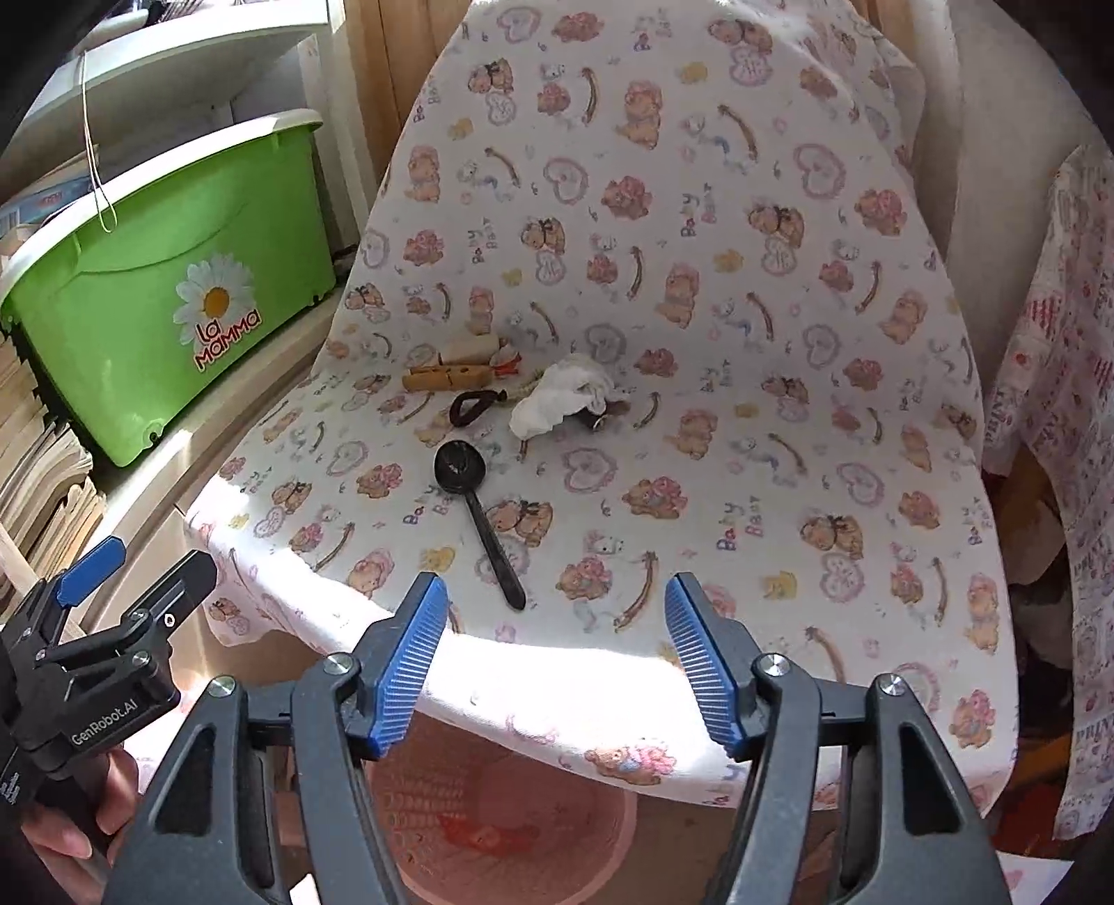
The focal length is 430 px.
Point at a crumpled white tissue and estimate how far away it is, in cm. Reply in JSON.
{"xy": [560, 402], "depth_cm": 24.0}
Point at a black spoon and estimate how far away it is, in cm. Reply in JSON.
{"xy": [461, 468], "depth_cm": 24.5}
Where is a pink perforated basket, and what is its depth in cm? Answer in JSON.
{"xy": [507, 822], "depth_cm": 39.9}
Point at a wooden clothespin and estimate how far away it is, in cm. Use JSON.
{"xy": [445, 378], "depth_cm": 31.6}
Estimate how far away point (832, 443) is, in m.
0.237
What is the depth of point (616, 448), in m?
0.255
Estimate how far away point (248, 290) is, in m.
0.370
